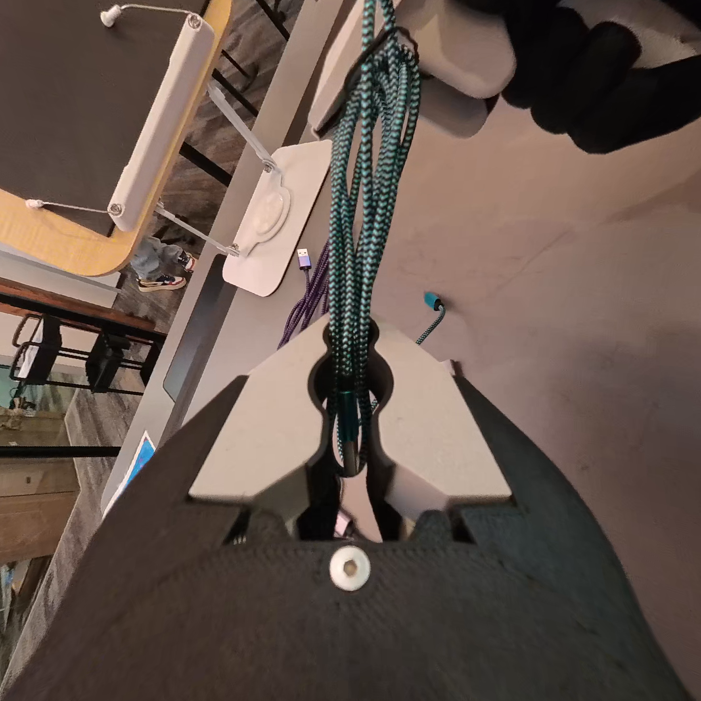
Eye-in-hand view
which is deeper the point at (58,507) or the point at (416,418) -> the point at (58,507)
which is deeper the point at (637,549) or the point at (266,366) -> the point at (637,549)
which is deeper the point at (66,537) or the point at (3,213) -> the point at (66,537)
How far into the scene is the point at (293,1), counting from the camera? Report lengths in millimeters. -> 2427 mm
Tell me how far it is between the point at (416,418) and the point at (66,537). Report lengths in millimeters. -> 3724 mm
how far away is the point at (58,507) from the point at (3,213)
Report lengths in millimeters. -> 3281 mm
